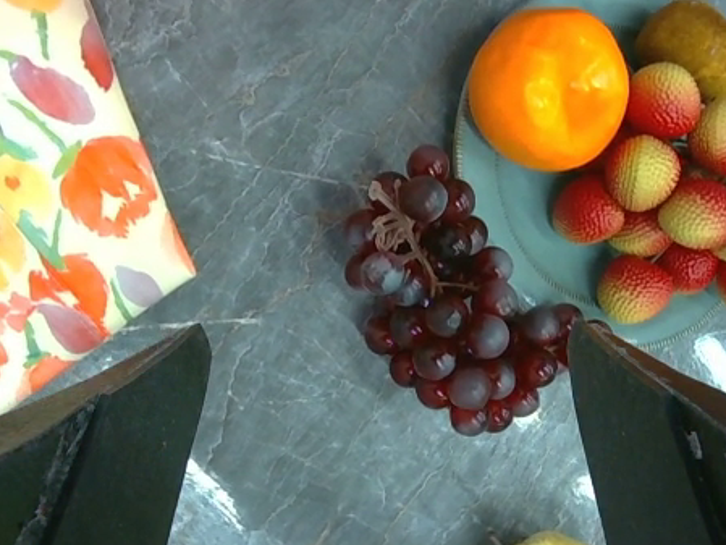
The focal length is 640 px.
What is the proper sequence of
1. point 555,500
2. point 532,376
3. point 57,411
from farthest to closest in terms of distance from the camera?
point 555,500
point 532,376
point 57,411

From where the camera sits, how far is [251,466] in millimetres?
328

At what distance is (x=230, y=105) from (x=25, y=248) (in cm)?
11.6

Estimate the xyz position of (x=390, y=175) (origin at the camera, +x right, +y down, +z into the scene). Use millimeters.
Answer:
(13, -45, 294)

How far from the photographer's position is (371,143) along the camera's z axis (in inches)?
13.38

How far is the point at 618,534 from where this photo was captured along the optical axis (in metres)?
0.115

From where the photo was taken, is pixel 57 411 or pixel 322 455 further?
pixel 322 455

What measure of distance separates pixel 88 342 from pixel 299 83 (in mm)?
162

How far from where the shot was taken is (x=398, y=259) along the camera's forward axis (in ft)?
0.926

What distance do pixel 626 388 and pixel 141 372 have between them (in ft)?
0.285

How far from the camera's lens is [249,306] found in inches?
12.81

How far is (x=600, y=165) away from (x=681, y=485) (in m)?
0.273

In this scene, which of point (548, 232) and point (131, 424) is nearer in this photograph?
point (131, 424)

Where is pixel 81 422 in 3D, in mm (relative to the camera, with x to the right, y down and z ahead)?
(-40, 21, 92)

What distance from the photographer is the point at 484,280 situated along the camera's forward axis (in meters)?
0.309

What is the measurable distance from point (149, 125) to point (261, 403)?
14.9cm

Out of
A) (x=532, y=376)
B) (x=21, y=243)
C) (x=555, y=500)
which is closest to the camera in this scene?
(x=21, y=243)

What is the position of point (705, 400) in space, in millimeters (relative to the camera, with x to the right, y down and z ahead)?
(55, 21, 99)

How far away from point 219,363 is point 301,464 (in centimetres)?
7.0

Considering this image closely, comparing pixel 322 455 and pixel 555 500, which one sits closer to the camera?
pixel 322 455

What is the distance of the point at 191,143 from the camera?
1.034ft

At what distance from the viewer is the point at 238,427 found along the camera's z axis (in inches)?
12.82

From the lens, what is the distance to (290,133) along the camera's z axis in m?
0.328
